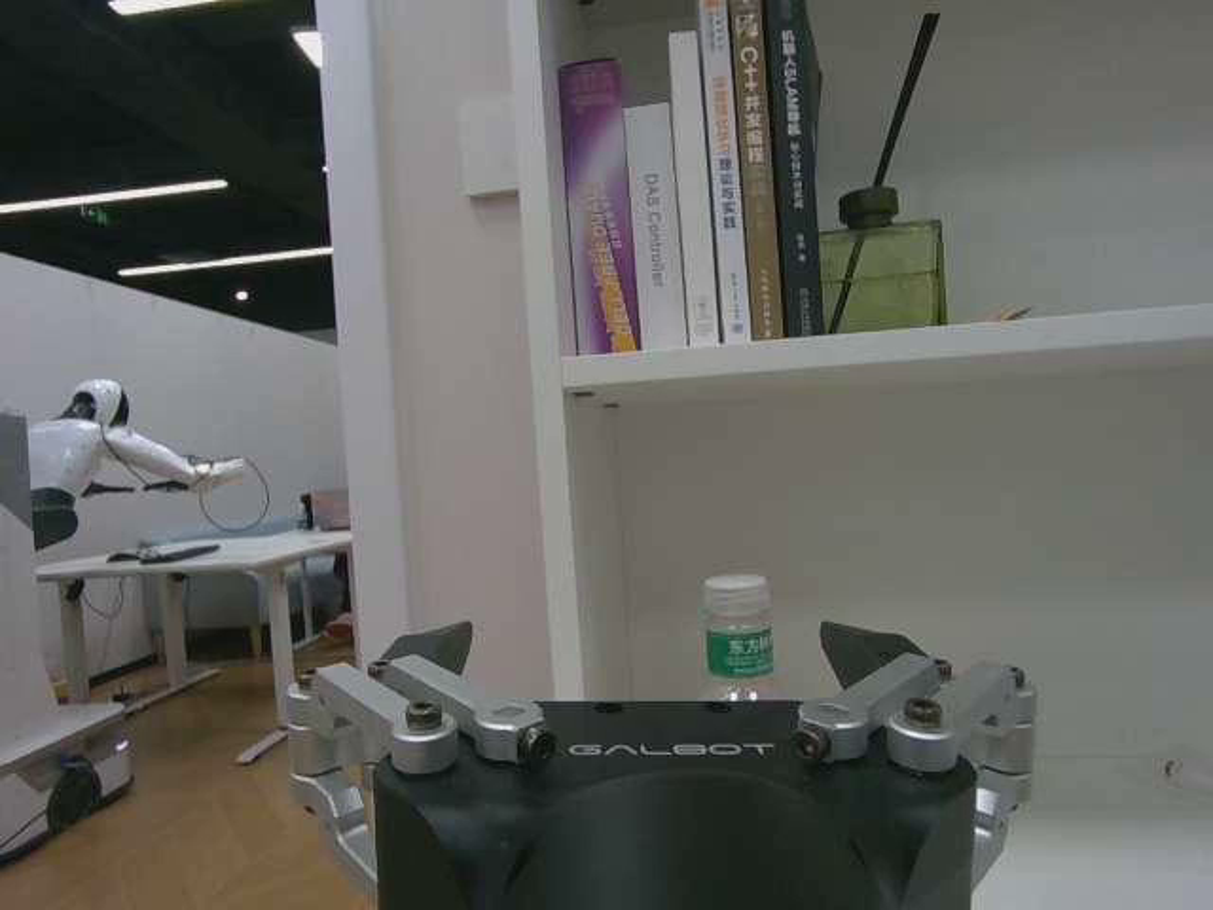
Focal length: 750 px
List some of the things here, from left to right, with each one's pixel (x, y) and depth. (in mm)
- white humanoid robot: [59, 764]; 2167 mm
- white desk: [264, 558]; 2855 mm
- purple book: [592, 112]; 492 mm
- white book: [649, 135]; 488 mm
- white book: [687, 84]; 477 mm
- white book: [717, 55]; 475 mm
- clear plastic bottle: [740, 666]; 448 mm
- brown book: [753, 109]; 472 mm
- black book: [793, 61]; 470 mm
- green glass bottle: [878, 273]; 526 mm
- white bookshelf: [1037, 493]; 630 mm

